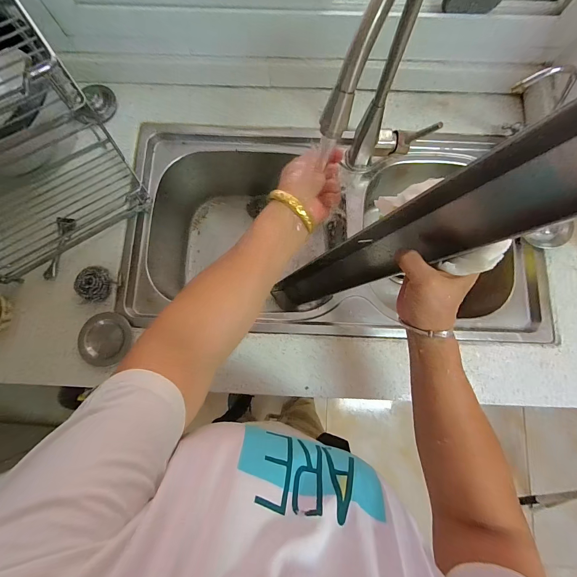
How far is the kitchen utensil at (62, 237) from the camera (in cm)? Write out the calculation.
Edge pixels: (67, 217), (52, 279)
True size ≈ 11.1 cm
Size in pixels = √((67 − 52)² + (279 − 217)²) = 64 px
Focal length ≈ 310 px
Distance from the camera = focal length × true size ÷ size in pixels = 310 × 11.1 ÷ 64 = 53.8 cm
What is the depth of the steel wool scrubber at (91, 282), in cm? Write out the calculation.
Edge pixels: (73, 284), (113, 284)
True size ≈ 6.7 cm
Size in pixels = 113 − 73 = 40 px
Distance from the camera = focal length × true size ÷ size in pixels = 310 × 6.7 ÷ 40 = 51.9 cm
